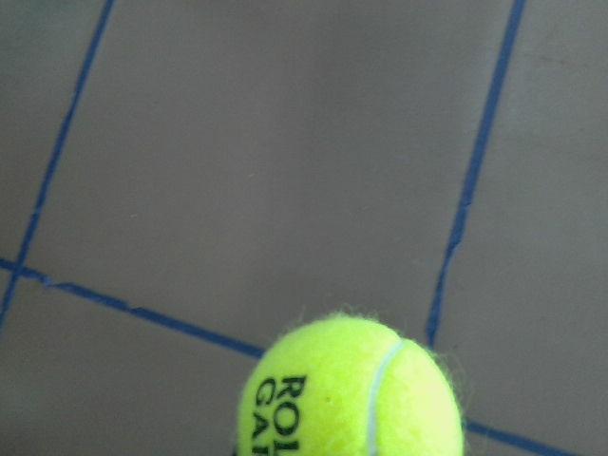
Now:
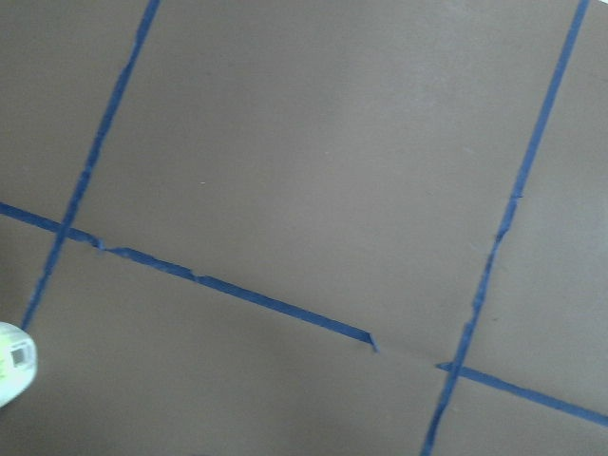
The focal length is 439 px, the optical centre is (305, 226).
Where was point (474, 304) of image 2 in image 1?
[427, 330]
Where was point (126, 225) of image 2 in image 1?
[69, 261]
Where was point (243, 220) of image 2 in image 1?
[175, 250]
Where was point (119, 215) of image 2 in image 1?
[63, 252]
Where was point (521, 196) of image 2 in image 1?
[470, 202]
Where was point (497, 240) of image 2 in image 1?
[447, 255]
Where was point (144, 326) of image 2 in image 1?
[83, 360]
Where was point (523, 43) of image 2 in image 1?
[464, 35]
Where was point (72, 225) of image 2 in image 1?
[24, 264]
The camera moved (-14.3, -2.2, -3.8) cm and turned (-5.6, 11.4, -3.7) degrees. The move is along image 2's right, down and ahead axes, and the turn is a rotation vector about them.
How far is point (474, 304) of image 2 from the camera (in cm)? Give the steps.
In image 1: (427, 330)
Lens distortion: small
Corrected for the turn = (427, 330) rotated by (5.6, -11.4, 3.7) degrees = (330, 287)
Shift in x = 330 - 474 = -144 px
Pixels from centre = 330 - 305 = 25 px
Depth = (focal length * move right - pixels from centre * move ahead) / shift = (439 * (-14.3) - 25 * (-3.8)) / (-144) = (-6277.7 - (-95)) / (-144) = -6182.7 / (-144) = 42.9 cm
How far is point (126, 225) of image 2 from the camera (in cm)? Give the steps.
In image 1: (69, 261)
Lens distortion: small
Corrected for the turn = (69, 261) rotated by (5.6, -11.4, 3.7) degrees = (-59, 199)
Shift in x = -59 - 126 = -185 px
Pixels from centre = -59 - 305 = -364 px
Depth = (focal length * move right - pixels from centre * move ahead) / shift = (439 * (-14.3) - (-364) * (-3.8)) / (-185) = (-6277.7 - 1383.2) / (-185) = -7660.9 / (-185) = 41.4 cm
